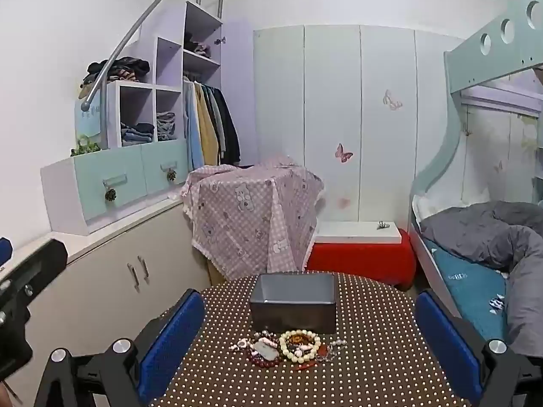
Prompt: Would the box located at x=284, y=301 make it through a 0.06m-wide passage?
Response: No

